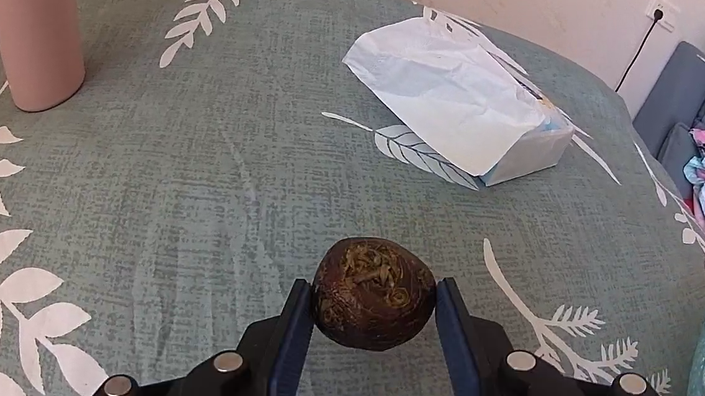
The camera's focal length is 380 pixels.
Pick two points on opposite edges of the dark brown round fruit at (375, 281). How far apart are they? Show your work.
Actual size ≈ 3.6 cm
Edge pixels: (364, 349), (382, 239)
Size in pixels = sqrt((382 - 364)^2 + (349 - 239)^2) = 111 px
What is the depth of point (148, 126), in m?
0.199
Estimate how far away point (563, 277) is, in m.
0.210
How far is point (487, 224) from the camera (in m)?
0.219
